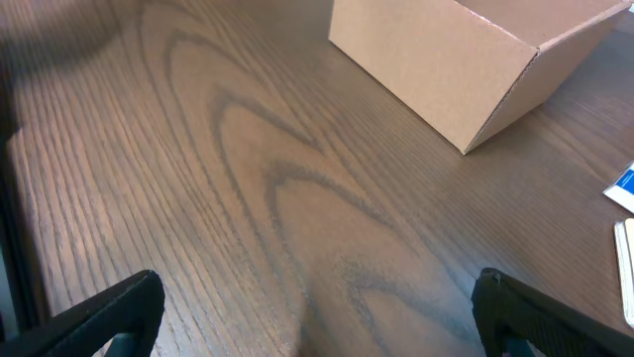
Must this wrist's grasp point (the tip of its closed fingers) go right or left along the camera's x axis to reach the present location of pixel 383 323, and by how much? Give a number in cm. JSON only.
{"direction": "right", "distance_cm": 4.2}

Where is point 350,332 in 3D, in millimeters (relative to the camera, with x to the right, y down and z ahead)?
(21, 91, 187)

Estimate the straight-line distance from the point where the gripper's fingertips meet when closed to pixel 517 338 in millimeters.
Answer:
53

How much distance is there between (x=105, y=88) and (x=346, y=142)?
22.0 cm

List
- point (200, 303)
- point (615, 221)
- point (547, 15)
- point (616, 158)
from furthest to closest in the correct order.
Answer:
point (616, 158), point (615, 221), point (547, 15), point (200, 303)

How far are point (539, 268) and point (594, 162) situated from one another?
134mm

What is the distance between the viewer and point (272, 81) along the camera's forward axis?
30.7cm

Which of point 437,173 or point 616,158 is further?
point 616,158

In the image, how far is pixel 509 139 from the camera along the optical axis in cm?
28.7

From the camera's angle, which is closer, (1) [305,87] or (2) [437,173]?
(2) [437,173]

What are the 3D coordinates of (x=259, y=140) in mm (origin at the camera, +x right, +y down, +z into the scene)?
(-45, -30, 264)

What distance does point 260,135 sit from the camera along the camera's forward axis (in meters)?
0.268

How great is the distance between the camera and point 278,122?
27.8 cm

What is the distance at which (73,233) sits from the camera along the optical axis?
20.8cm

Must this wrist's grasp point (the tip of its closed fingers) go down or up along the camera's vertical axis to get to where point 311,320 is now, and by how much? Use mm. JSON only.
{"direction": "down", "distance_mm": 50}

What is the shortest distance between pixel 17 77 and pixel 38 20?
95mm

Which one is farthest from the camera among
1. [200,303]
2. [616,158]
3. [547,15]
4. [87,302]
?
[616,158]

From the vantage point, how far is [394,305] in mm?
197

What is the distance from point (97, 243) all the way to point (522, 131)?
1.161 feet

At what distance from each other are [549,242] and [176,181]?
27.5cm

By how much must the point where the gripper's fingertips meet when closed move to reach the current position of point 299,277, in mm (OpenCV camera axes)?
(-9, 28, 108)

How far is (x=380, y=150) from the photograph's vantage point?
0.881 ft

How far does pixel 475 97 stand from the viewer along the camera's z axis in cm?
23.8

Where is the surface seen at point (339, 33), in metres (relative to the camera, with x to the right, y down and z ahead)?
(0.026, -0.149, 0.332)

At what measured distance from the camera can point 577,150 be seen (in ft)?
0.939

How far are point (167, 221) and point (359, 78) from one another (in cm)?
21.8

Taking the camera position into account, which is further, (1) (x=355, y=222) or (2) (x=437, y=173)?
(2) (x=437, y=173)
